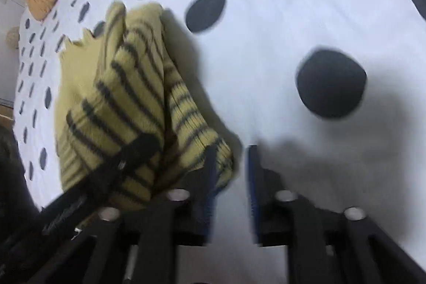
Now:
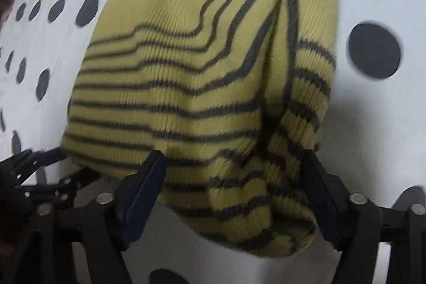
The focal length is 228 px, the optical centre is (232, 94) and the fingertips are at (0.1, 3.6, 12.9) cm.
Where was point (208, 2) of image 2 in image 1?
[95, 76]
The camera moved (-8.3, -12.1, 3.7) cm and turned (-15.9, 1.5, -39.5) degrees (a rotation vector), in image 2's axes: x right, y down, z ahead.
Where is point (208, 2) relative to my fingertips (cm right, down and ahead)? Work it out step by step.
In image 1: (95, 76)
Lens distortion: too large to triangulate
Depth by eye: about 19.2 cm
Right of the camera: about -2.1 cm
Down from the camera: about -8.3 cm
Offset = (right, down, depth) - fingertips = (-2.1, -8.3, 19.2) - (0.1, 3.6, 12.9) = (-2.2, -11.9, 6.3) cm
Between the fingers? no
